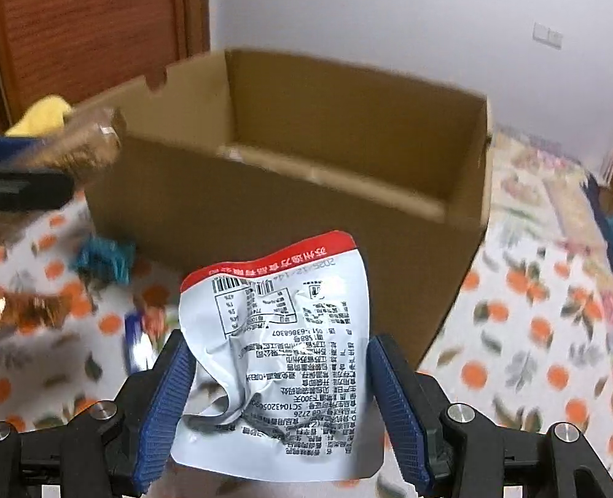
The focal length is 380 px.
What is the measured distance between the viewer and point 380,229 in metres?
0.179

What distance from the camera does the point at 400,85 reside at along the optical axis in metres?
0.345

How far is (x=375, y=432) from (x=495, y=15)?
81.40 inches

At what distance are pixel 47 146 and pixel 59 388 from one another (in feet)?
0.539

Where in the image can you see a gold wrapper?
(30,309)

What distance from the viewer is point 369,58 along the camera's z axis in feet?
6.169

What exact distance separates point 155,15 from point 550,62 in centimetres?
185.3

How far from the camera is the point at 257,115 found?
43.3 cm

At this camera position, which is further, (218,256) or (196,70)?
(196,70)

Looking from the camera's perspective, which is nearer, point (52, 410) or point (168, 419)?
point (168, 419)

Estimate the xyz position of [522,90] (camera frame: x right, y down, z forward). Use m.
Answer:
(1.176, -0.834, 1.664)

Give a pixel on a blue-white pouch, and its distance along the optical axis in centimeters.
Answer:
[140,334], 22.4 centimeters

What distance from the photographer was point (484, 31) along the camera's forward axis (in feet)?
5.085

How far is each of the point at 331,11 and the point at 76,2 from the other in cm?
146.9

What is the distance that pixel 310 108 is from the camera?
40.2 centimetres

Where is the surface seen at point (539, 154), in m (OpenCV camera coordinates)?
(0.863, -0.338, 1.169)

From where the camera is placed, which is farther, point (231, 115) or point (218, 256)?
point (231, 115)

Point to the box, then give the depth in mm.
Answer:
(291, 202), 192 mm

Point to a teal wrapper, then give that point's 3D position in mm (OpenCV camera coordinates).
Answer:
(104, 257), at (-164, 8, 277)

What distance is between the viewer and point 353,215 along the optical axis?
18.1 cm

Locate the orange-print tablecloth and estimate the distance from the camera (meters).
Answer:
(506,355), 0.246 meters

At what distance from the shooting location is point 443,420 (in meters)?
0.072
